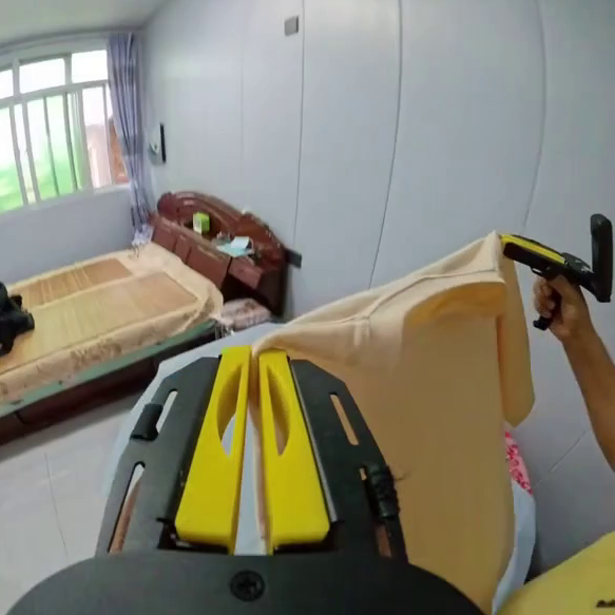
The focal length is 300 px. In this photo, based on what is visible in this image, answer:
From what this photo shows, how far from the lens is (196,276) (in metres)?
2.580

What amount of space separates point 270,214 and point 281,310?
768mm

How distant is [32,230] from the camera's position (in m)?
2.751

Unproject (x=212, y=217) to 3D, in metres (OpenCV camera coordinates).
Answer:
(-0.896, -0.900, 2.779)

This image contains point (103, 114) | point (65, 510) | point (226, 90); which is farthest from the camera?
point (103, 114)

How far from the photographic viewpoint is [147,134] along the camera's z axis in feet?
11.368

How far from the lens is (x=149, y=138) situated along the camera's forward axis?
11.372 feet

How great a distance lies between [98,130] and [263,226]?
123.84 inches

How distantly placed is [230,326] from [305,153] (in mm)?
1276

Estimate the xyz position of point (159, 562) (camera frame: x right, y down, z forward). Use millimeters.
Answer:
(-26, 48, 37)

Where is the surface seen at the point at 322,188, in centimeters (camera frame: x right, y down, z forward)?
(11.1, -76.4, 187.2)

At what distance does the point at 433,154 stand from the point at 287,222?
114.9 cm

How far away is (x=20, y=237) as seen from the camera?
103.91 inches

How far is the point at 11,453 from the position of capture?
1.316m

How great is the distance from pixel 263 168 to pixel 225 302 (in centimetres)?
112.2

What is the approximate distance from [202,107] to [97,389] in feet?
9.137

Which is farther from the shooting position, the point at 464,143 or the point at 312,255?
the point at 312,255

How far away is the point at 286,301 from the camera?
2422 mm

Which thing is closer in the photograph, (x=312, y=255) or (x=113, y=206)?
(x=312, y=255)

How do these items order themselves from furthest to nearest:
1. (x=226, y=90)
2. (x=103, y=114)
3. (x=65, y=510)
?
(x=103, y=114) > (x=226, y=90) > (x=65, y=510)

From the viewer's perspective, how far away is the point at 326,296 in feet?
6.880

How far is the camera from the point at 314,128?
1.755 m

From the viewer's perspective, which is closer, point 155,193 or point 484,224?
point 484,224
